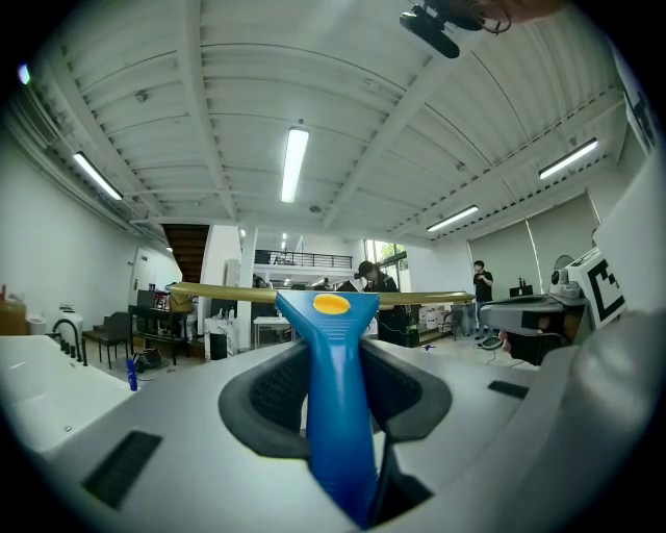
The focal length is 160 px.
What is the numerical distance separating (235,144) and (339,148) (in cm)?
141.3

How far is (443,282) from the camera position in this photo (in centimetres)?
484.7

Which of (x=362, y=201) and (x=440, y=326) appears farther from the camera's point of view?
(x=440, y=326)

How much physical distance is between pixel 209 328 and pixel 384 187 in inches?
156.96

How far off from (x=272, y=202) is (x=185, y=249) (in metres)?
3.027

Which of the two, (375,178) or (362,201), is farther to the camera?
(362,201)

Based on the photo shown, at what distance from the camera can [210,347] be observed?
214.7 cm

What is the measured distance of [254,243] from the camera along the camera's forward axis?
3.260m

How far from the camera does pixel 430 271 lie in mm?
5362

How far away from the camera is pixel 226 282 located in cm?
419.5

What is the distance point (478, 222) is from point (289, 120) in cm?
550.4

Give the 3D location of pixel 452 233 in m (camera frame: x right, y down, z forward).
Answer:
(4.112, -1.058, 4.636)

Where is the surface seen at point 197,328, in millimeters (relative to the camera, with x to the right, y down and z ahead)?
(-3109, 1474, 2811)

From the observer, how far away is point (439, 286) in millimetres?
4978

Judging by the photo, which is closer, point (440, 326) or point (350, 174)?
point (350, 174)

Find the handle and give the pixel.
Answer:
[328, 311]

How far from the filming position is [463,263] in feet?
14.031

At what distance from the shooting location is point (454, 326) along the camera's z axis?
3.737m
